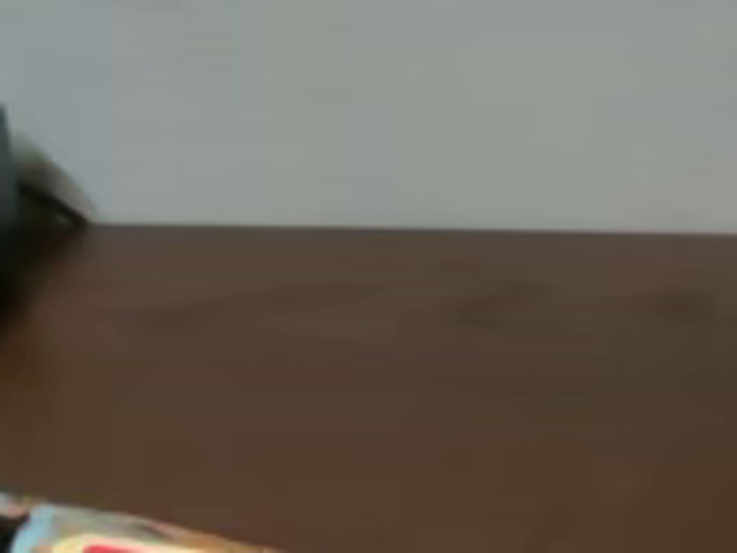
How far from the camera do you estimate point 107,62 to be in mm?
595

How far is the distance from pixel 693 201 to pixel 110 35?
0.29 metres

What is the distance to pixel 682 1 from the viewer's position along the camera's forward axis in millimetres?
564

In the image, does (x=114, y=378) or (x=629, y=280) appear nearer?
(x=114, y=378)

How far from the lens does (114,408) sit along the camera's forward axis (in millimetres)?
462

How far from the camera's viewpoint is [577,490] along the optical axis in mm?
411

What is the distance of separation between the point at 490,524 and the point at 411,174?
0.817 feet

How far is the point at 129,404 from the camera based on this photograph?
1.526 feet

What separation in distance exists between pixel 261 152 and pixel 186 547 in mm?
334

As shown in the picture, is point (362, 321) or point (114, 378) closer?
point (114, 378)

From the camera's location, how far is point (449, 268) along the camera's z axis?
22.57 inches

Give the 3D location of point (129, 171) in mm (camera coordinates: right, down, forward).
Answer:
(-119, -51, 617)

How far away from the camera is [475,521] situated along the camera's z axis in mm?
398

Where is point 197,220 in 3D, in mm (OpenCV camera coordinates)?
(-87, -27, 626)

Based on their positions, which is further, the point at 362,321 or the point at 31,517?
the point at 362,321

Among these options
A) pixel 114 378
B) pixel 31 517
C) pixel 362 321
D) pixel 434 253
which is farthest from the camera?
pixel 434 253

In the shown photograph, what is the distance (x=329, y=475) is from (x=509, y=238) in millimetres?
219

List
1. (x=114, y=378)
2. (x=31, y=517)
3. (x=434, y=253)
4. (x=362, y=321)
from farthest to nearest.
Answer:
(x=434, y=253)
(x=362, y=321)
(x=114, y=378)
(x=31, y=517)

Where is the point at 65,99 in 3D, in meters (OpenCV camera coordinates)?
(-0.148, -0.085, 0.604)

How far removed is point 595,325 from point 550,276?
4.9 centimetres

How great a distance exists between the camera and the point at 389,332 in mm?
518

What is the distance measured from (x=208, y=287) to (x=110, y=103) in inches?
4.43

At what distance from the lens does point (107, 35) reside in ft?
1.93
